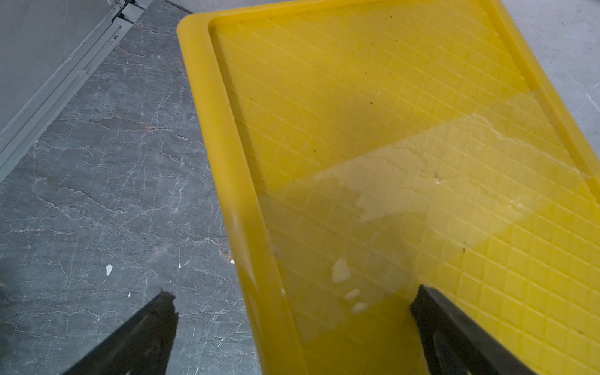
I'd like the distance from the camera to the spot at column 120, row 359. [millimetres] Seen from the camera, the spot at column 120, row 359 lies at a depth of 71 mm.
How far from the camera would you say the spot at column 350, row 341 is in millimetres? The camera sees the spot at column 350, row 341 at a depth of 91 mm.
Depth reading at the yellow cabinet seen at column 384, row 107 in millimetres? From where the picture was taken, the yellow cabinet seen at column 384, row 107 is about 114 mm away.
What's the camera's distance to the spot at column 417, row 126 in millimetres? Seen from the camera, the spot at column 417, row 126 lies at a depth of 115 mm.
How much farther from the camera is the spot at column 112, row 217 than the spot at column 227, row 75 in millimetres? The spot at column 112, row 217 sits deeper in the scene than the spot at column 227, row 75, by 182 mm.
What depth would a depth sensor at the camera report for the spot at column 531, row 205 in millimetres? The spot at column 531, row 205 is at a depth of 116 mm.
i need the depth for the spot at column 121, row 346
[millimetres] The spot at column 121, row 346 sits 71 mm from the camera.
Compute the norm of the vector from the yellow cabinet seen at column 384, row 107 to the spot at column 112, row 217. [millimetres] A string stretched from the yellow cabinet seen at column 384, row 107 to the spot at column 112, row 217 would measure 311 mm.
